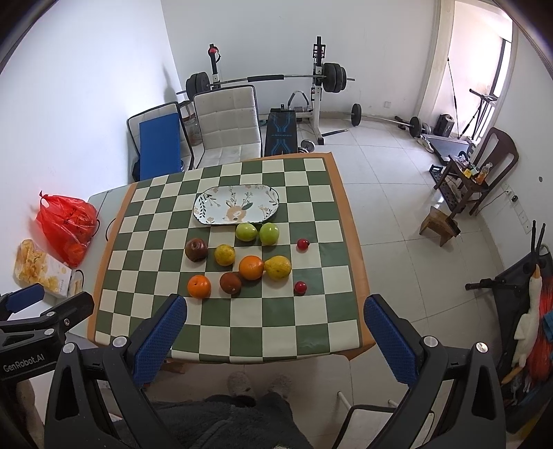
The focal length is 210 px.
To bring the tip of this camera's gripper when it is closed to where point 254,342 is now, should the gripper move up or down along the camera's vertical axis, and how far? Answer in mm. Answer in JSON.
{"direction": "down", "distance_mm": 220}

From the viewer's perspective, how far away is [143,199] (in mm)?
734

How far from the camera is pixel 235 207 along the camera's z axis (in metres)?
0.666

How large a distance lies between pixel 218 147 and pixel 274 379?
4.847 feet

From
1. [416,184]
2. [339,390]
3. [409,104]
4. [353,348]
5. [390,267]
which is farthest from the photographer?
[409,104]

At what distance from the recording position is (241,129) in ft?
4.142

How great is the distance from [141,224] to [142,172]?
70.3 cm

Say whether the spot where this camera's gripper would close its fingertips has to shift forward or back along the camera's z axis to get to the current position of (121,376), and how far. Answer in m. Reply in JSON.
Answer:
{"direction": "back", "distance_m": 0.080}

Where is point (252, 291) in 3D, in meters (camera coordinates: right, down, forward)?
(-0.055, 0.146, 0.528)

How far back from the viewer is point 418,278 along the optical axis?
1214 millimetres

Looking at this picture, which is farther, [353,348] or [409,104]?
[409,104]

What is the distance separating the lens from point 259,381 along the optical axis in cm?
95.6

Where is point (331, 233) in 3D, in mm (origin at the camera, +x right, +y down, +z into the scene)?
(166, -3, 608)

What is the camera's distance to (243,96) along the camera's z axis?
43.13 inches

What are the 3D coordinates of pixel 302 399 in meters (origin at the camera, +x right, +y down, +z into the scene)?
(0.149, 0.889, 0.889)

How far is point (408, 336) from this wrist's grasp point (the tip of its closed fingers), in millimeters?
81

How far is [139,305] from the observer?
20.06 inches

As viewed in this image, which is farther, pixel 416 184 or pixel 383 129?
pixel 383 129

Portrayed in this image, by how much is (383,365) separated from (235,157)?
156.4 centimetres

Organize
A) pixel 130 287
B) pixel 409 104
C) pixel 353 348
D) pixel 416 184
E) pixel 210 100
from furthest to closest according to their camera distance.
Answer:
pixel 409 104 > pixel 416 184 > pixel 210 100 > pixel 130 287 > pixel 353 348

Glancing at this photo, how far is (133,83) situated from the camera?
1.010 metres

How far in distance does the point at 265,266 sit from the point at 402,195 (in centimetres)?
163.7

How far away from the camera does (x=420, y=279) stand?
1.207m

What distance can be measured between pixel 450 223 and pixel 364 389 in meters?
1.289

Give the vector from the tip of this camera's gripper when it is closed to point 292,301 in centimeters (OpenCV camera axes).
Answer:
(4.3, 12.9, 38.1)

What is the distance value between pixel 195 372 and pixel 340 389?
2.720 ft

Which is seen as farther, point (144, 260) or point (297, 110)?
point (297, 110)
